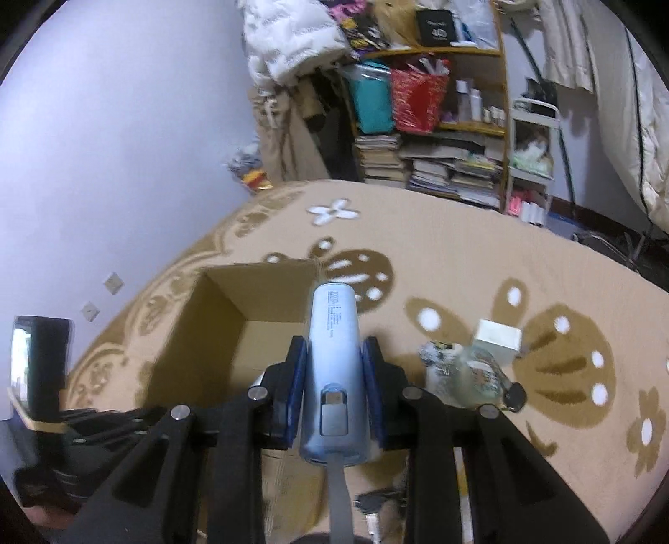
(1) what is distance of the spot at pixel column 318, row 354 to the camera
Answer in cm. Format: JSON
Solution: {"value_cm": 11.0}
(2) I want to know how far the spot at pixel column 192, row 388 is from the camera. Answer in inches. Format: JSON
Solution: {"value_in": 8.9}
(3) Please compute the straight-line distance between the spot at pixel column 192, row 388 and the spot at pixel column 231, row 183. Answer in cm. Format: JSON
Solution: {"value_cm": 127.0}
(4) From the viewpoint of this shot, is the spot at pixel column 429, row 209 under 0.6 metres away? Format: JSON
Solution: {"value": true}
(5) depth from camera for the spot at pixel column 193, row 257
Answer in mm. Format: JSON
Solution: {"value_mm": 520}
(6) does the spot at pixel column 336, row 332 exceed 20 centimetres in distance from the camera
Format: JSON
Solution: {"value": false}
